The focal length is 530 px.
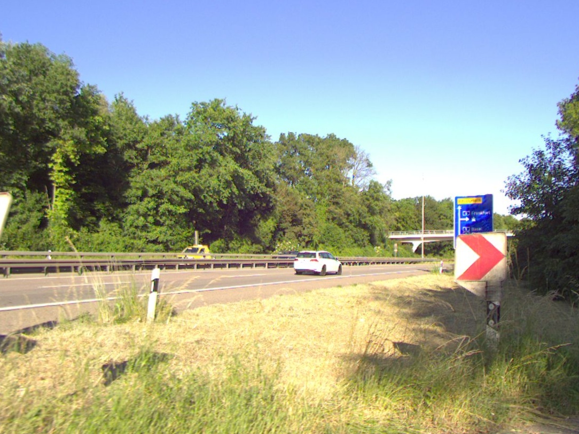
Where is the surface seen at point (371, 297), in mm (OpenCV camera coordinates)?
(2715, 2566, 17479)

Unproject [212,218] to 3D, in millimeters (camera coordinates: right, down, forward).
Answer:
(-10786, 165, 73006)

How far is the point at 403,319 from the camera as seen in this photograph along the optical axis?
41.1ft

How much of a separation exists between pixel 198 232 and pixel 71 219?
17.3m

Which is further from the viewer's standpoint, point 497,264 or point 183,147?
point 183,147

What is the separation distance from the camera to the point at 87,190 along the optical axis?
55905mm

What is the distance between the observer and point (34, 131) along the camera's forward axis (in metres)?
49.7

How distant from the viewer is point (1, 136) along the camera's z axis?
45.0 meters

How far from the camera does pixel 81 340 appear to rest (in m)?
7.57

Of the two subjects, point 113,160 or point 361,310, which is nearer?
point 361,310

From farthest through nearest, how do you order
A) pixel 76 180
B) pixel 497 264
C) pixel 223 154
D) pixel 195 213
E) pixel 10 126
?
pixel 195 213, pixel 223 154, pixel 76 180, pixel 10 126, pixel 497 264

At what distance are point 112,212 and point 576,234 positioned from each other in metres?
48.6

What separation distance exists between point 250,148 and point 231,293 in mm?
52526

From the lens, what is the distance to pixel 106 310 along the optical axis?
934cm

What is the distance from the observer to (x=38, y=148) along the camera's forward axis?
171ft

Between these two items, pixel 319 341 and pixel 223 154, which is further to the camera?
pixel 223 154

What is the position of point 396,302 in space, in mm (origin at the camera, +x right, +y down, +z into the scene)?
(3287, 2569, 16260)

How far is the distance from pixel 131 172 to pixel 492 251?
180ft

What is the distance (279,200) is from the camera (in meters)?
79.4

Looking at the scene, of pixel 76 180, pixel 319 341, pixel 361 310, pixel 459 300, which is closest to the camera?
pixel 319 341

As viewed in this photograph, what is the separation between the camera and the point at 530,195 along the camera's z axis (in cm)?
2555

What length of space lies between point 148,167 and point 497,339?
181 ft

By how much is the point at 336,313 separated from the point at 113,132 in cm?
4723
